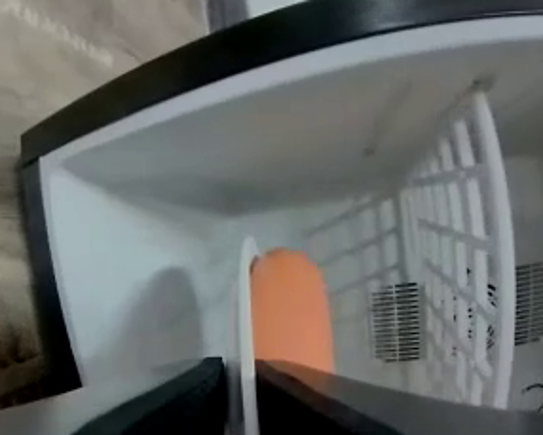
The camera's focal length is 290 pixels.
[INFO] pixel (393, 27) z-depth: 8.2 cm
[INFO] pixel (2, 44) z-depth: 12.8 cm
[INFO] pixel (40, 37) z-depth: 15.9 cm
